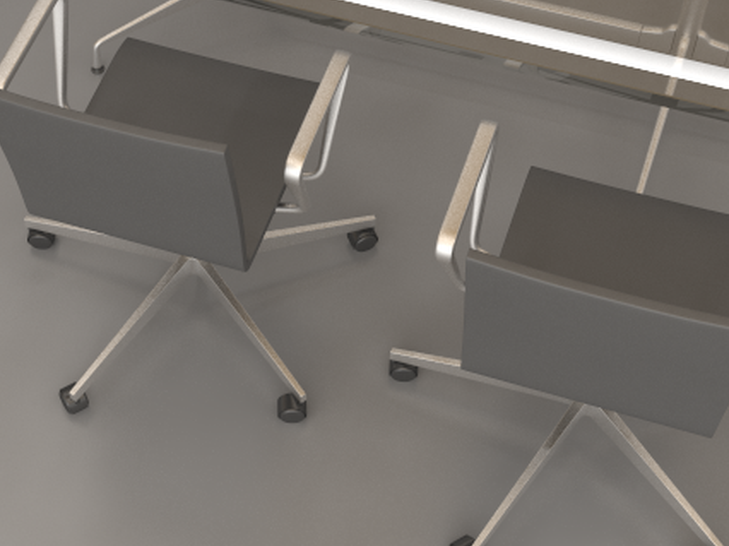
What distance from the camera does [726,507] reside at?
284cm

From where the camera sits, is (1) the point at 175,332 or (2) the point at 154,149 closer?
(2) the point at 154,149

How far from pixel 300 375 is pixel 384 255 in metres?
0.34

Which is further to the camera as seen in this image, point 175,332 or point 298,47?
point 298,47

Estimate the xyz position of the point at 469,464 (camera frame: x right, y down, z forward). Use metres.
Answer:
(0.20, 0.36, 2.88)

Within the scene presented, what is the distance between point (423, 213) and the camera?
3222mm

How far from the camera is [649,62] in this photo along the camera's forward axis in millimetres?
2493

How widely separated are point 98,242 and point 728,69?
1.29 m

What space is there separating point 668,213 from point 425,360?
534 mm

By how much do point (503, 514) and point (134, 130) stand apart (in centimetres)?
98

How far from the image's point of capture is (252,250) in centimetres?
264

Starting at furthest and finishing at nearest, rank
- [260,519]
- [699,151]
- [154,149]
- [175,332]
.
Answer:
[699,151] → [175,332] → [260,519] → [154,149]

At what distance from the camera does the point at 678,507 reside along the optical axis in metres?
2.75

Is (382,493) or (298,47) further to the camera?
(298,47)

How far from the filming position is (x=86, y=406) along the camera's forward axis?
2918 mm

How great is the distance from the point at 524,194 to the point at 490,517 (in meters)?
0.60

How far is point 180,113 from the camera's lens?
9.23 ft

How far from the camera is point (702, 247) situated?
2652 millimetres

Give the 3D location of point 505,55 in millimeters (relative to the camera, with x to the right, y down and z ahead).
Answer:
(224, -346, 2499)

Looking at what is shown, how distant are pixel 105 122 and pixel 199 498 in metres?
0.84

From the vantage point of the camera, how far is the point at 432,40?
2.52 meters

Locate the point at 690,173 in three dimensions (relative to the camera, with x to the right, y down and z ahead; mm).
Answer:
(682, -205, 3291)

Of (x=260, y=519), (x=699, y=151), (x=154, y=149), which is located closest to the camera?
(x=154, y=149)
